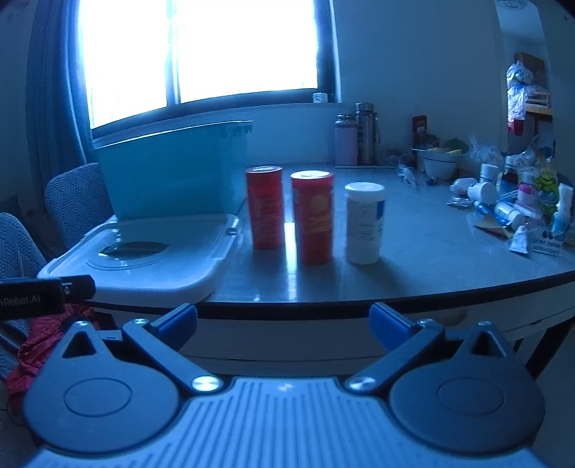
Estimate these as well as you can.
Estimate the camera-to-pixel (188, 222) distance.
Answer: Around 440 mm.
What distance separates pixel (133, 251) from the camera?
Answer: Around 355 mm.
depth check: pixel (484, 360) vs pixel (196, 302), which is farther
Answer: Pixel (196, 302).
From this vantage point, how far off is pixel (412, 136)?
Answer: Around 924 mm.
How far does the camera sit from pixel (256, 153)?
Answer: Around 1018 mm.
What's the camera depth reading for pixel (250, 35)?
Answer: Around 929 mm.
